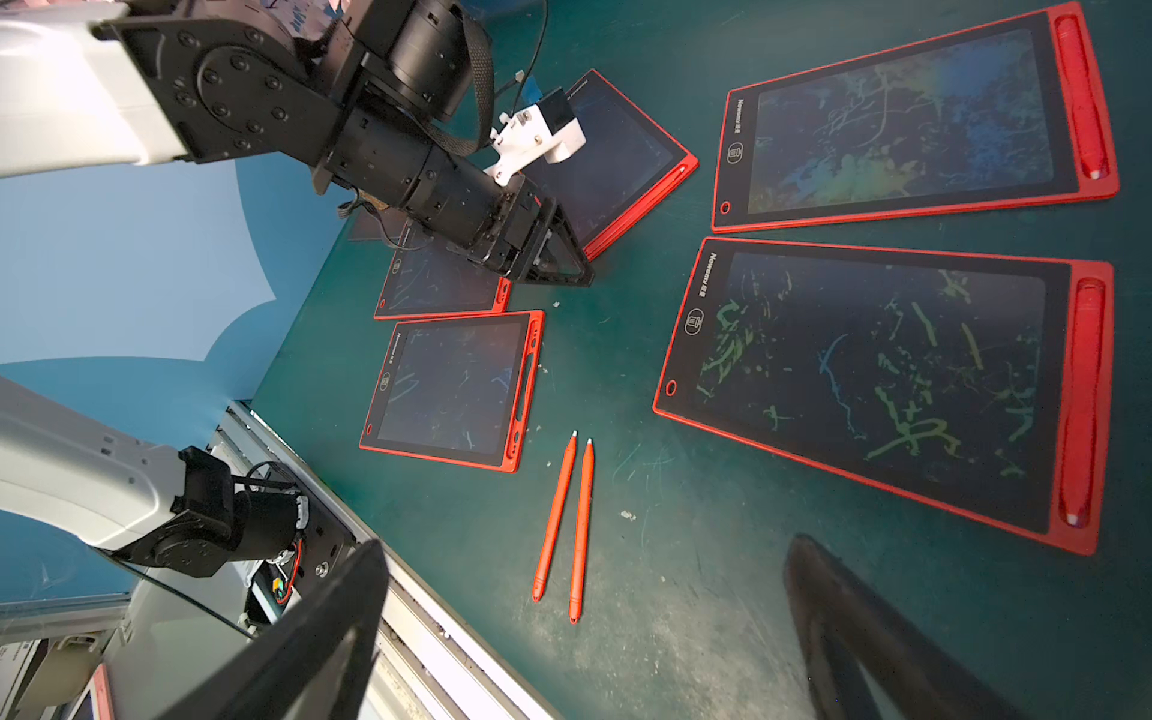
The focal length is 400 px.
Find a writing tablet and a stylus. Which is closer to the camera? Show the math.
Writing tablet: pixel (902, 368), depth: about 24.6 cm
Stylus: pixel (570, 453), depth: about 33.2 cm
Compare the depths: 24.6 < 33.2
Closer: writing tablet
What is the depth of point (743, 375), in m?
0.289
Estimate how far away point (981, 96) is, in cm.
27.7
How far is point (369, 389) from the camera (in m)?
0.494
